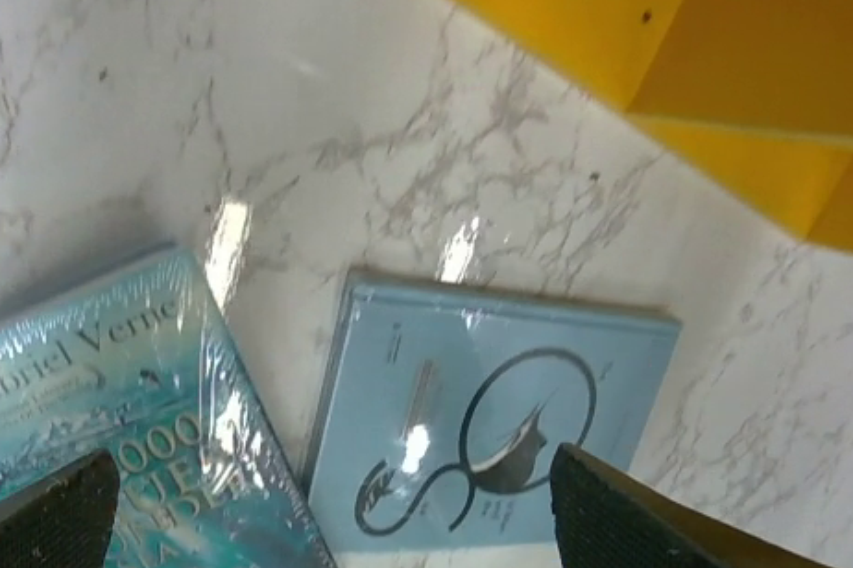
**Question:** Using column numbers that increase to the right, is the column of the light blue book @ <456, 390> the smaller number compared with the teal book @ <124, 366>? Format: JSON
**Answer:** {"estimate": "no"}

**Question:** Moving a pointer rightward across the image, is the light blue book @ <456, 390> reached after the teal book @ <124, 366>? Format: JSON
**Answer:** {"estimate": "yes"}

